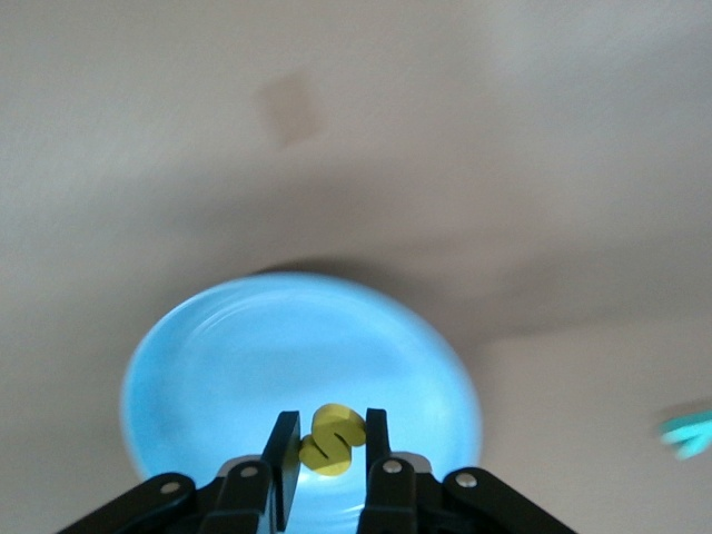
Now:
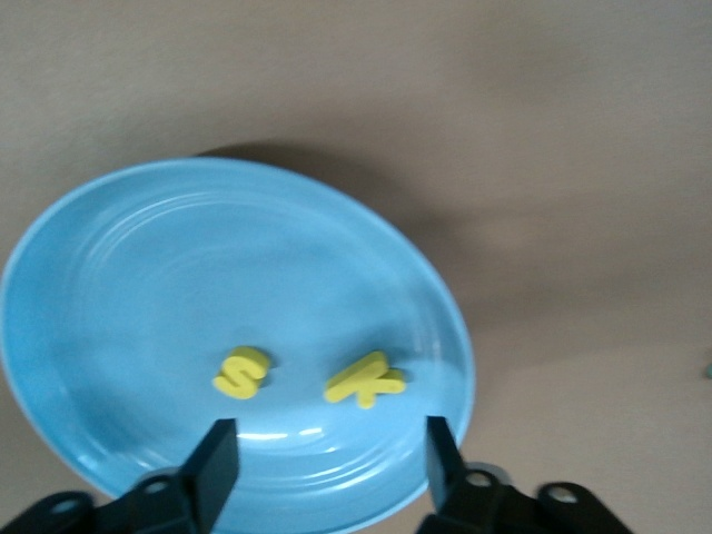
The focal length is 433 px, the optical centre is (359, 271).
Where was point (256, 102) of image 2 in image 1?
[327, 229]
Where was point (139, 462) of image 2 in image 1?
hidden
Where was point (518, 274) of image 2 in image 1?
[517, 350]
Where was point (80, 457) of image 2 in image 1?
hidden
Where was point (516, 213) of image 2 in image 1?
[513, 306]
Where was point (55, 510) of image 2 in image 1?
on the gripper
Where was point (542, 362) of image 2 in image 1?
[537, 417]
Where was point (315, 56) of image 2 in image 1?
[370, 200]
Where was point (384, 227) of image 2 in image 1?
[418, 321]
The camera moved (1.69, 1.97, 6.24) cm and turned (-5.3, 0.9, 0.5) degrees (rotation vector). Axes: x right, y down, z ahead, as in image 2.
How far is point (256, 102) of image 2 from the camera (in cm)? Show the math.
In image 1: (327, 229)
Lens distortion: small
With the camera's turn undone = (327, 229) rotated by (5.3, -0.9, -0.5) degrees = (319, 188)
Parallax in y = 188 - 102 = 86 px
Pixels from centre = 188 - 271 = -83 px
Depth = (focal length * move down - pixels from centre * move ahead) / parallax = (433 * 1.97 - (-83) * 6.24) / 86 = (853.01 - (-517.92)) / 86 = 1370.93 / 86 = 15.9 cm
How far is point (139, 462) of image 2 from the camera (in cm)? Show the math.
In image 1: hidden, so can't triangulate
Depth by eye: about 21.9 cm
